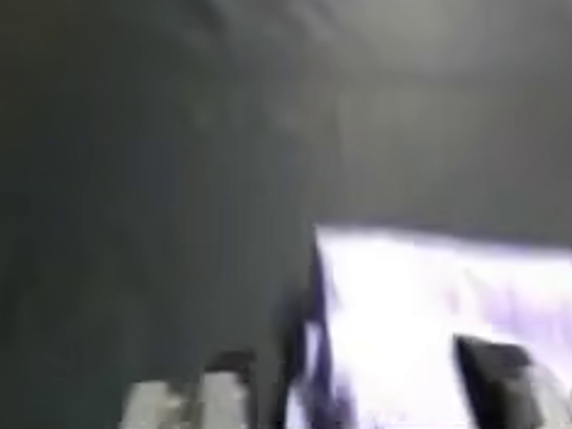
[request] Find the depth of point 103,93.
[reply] 43.2 cm
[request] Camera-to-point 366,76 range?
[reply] 46.2 cm
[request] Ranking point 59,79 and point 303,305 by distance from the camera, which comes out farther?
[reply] point 59,79
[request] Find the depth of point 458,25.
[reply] 51.9 cm
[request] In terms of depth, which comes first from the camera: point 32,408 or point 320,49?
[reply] point 32,408
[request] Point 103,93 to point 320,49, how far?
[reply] 13.3 cm
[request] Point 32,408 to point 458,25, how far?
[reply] 36.5 cm
